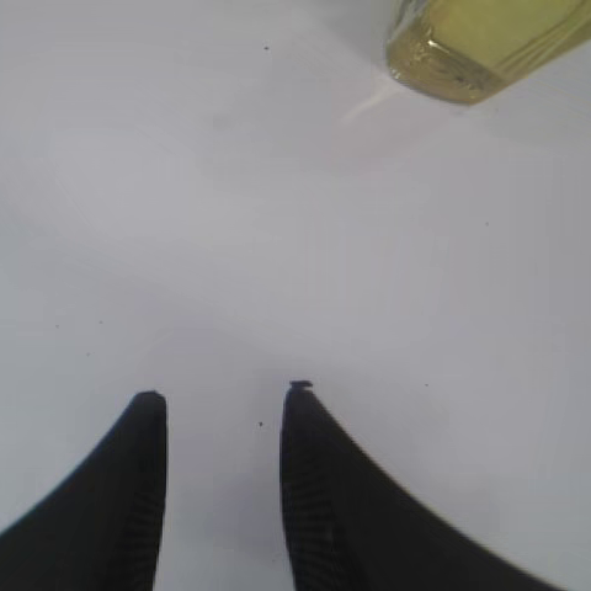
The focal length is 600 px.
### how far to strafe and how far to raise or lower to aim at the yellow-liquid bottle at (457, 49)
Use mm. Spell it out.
Right: one hundred three millimetres, then up: sixty-nine millimetres.

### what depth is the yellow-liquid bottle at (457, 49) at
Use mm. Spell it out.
Two hundred sixty-seven millimetres.

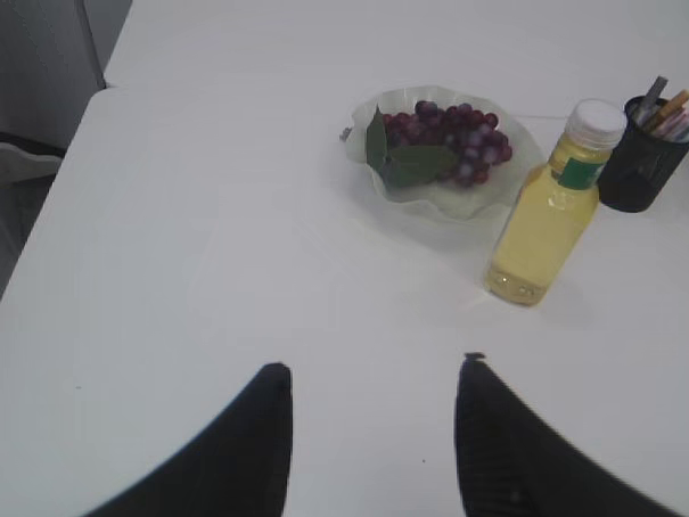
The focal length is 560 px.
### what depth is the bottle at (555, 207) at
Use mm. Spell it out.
Four hundred fifty-two millimetres.

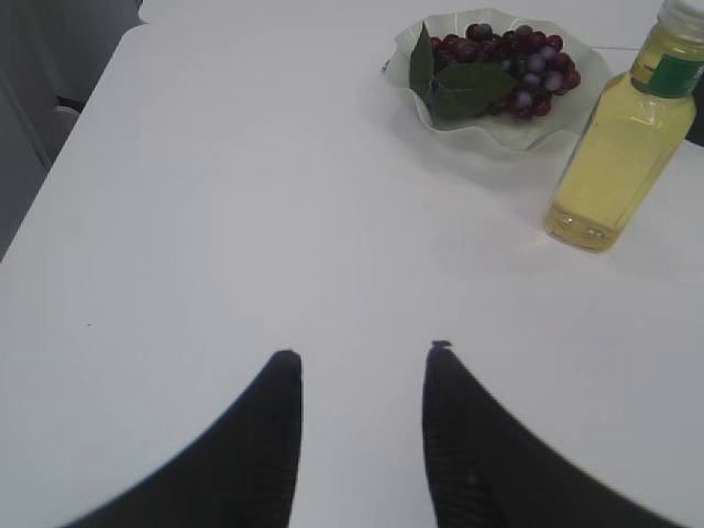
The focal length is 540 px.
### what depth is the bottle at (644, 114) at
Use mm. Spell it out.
Three hundred fifty-three millimetres.

